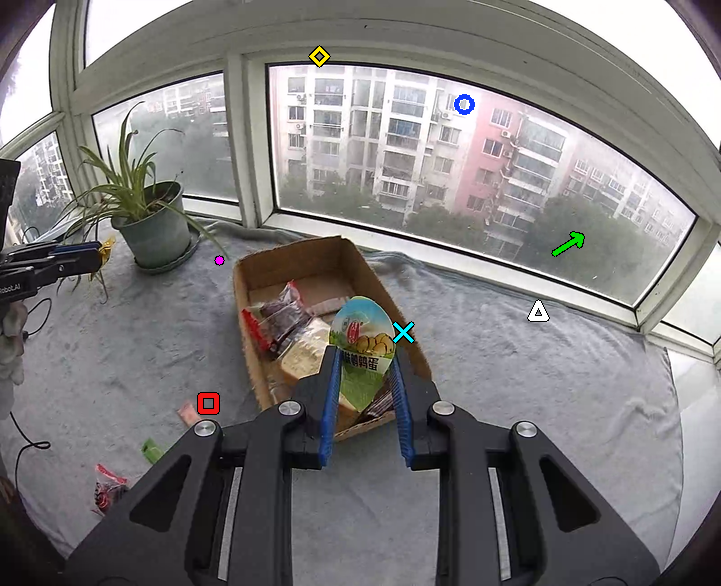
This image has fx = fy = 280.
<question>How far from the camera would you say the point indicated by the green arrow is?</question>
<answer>The point indicated by the green arrow sits 36.8 cm from the camera.</answer>
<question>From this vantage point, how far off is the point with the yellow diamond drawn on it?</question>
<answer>The point with the yellow diamond drawn on it lies at roughly 27.5 cm from the camera.</answer>
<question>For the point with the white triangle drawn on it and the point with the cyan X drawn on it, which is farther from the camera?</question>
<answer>Comparing the point with the white triangle drawn on it with the point with the cyan X drawn on it, the object at greater depth is the point with the white triangle drawn on it.</answer>
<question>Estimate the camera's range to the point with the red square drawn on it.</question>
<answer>Measured from the camera, the point with the red square drawn on it is 27.1 cm away.</answer>
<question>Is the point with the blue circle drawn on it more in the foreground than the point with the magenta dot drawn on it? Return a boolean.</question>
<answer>true</answer>
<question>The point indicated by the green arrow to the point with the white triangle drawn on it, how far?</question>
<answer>Straight-line distance, the point indicated by the green arrow to the point with the white triangle drawn on it: 15.6 cm.</answer>
